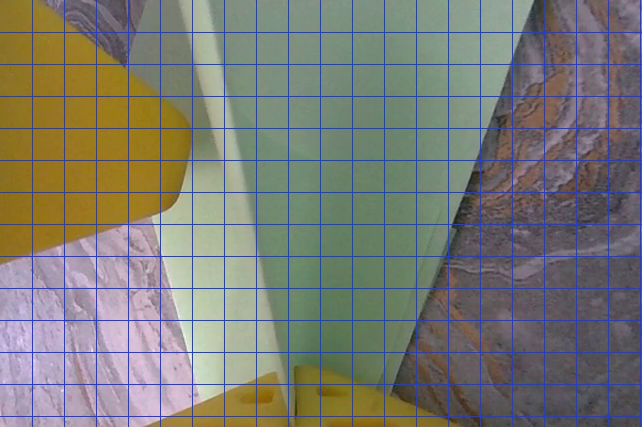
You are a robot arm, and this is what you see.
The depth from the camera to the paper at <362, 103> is 9.1 centimeters.
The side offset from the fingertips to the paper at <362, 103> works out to 1.3 centimeters right.
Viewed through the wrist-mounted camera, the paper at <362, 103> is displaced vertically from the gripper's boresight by 5.2 centimeters up.
